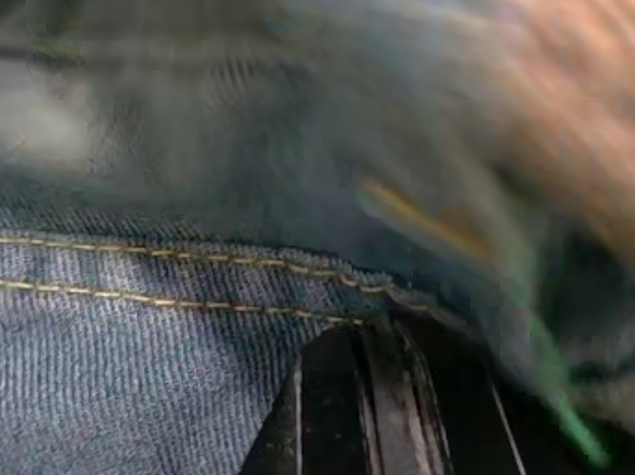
Pixel <178, 427> lies at roughly 9.5 cm from the camera.
The depth of pixel <363, 318> is 9.1 cm.
The estimated depth of pixel <236, 156> from the camera is 9.6 cm.
The estimated depth of pixel <284, 137> from the camera is 9.2 cm.
Seen from the camera, pixel <571, 85> lies at a depth of 6.5 cm.
From the viewpoint of this photo, pixel <84, 324> is 9.9 cm away.
The scene depth at pixel <160, 176> is 10.2 cm.
A straight line from pixel <178, 427> to pixel <160, 176> would be 3.5 cm long.
